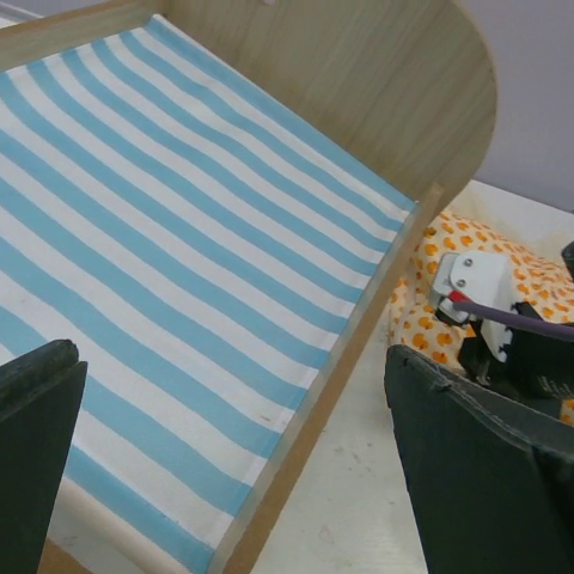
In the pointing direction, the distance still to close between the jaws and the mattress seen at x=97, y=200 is 214 mm.
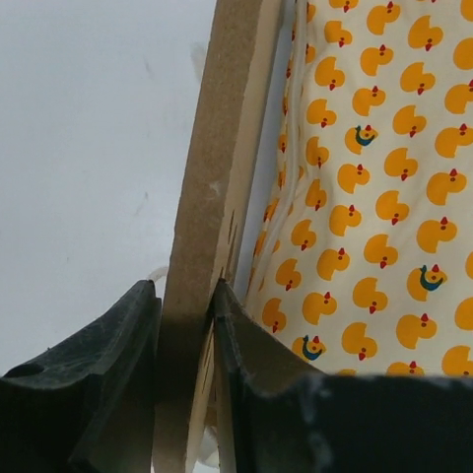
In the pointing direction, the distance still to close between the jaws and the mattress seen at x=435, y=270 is 71 mm.
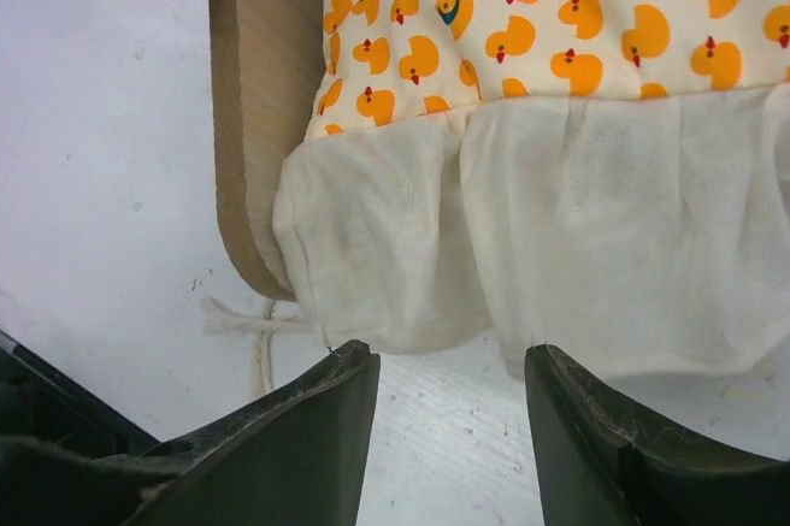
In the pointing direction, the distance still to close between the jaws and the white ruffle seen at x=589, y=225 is 36 mm.
